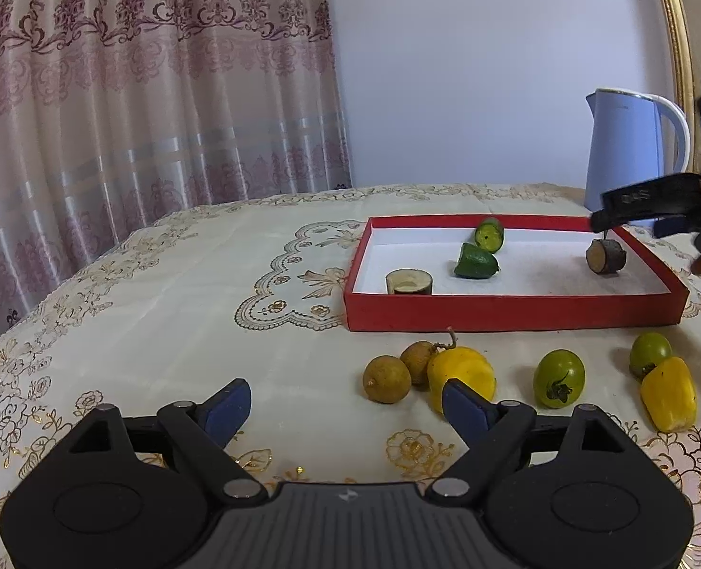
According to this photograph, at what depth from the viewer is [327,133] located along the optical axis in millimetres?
1356

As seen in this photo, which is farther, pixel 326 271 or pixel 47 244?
pixel 47 244

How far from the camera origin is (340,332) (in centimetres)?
27.8

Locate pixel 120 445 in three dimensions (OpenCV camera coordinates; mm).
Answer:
(-55, 38, 66)

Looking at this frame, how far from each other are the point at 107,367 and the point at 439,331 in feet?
0.932

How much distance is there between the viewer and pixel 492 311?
244 millimetres

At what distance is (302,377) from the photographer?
234mm

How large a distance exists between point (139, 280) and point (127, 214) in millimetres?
514

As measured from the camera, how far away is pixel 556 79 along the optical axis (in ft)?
3.093

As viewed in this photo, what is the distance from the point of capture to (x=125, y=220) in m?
0.779

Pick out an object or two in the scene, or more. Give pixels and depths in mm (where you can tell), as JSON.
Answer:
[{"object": "red tray", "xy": [512, 311], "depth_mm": 242}, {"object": "embroidered tablecloth", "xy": [160, 306], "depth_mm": 347}, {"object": "yellow fruit", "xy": [462, 374]}]

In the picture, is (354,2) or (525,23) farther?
(354,2)

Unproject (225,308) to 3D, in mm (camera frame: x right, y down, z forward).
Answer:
(-121, 23, 330)

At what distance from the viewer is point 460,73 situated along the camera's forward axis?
3.541ft

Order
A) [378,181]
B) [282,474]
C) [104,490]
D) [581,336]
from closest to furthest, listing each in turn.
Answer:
1. [104,490]
2. [282,474]
3. [581,336]
4. [378,181]

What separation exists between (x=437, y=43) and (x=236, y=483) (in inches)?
55.15

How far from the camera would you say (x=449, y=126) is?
1.195 metres

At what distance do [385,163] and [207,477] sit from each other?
4.653 feet
